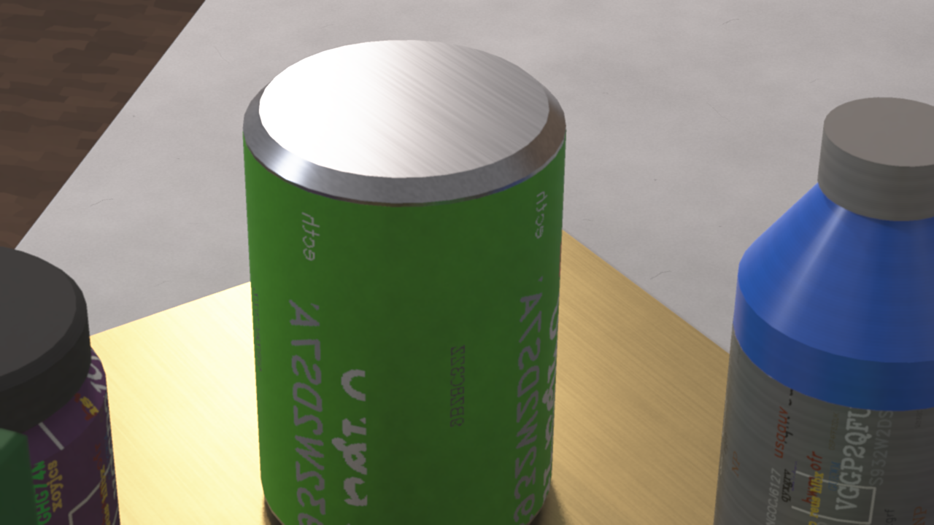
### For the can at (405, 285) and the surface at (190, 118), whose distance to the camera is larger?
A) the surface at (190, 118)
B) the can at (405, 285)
A

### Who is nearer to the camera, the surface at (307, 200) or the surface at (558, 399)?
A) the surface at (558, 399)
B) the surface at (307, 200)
B

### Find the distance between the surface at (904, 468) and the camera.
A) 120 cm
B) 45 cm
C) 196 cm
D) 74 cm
B

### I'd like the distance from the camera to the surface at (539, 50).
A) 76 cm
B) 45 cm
A

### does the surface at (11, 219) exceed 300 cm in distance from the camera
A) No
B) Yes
A

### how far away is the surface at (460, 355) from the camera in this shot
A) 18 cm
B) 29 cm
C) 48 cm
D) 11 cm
C

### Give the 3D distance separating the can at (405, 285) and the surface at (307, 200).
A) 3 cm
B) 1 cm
A

